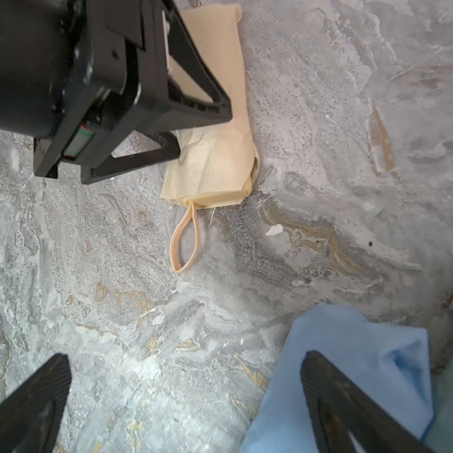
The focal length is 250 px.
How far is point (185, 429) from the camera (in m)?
0.178
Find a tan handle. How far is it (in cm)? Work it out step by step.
Pixel: (191, 216)
Opposite edges: (172, 236), (199, 239)
Apparent size = √((199 − 172)² + (239 − 236)²) = 27 px
True size ≈ 2.4 cm
Distance = focal length × true size ÷ apparent size = 250 × 2.4 ÷ 27 = 22.2 cm
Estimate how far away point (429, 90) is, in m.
0.182
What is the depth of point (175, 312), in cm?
20.1
